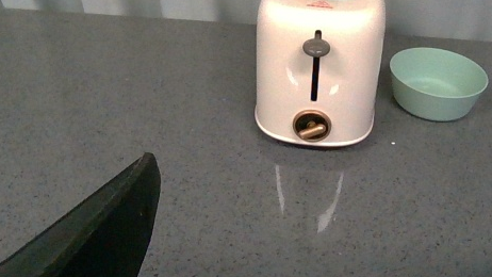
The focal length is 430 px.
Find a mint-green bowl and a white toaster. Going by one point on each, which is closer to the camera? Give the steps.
Mint-green bowl: pixel (438, 83), depth: about 58.2 cm
White toaster: pixel (320, 43), depth: about 37.1 cm
Comparison: 37.1 < 58.2
Closer: white toaster
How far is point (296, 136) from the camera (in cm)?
44.1
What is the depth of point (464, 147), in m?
0.476
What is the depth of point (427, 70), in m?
0.589
